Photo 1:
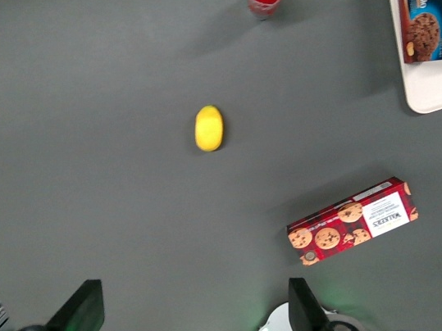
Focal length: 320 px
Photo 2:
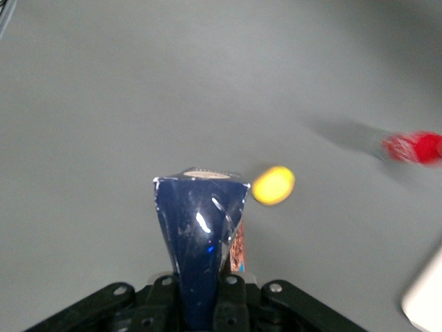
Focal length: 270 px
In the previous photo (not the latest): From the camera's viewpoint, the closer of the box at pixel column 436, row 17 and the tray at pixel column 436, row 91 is the box.
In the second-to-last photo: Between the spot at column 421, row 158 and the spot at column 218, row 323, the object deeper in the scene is the spot at column 218, row 323.
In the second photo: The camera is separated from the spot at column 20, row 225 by 54.0 cm.
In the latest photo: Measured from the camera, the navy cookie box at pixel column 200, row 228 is 11.8 cm away.
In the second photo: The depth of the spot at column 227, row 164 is 51.2 cm.
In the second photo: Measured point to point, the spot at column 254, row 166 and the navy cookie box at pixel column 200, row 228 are 40.1 cm apart.
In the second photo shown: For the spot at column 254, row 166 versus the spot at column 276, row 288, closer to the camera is the spot at column 276, row 288.
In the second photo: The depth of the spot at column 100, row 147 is 51.4 cm.
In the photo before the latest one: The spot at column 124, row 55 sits 51.0 cm from the camera.
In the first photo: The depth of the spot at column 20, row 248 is 60.7 cm.
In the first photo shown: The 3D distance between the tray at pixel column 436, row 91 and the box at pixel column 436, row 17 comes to 13.3 cm.
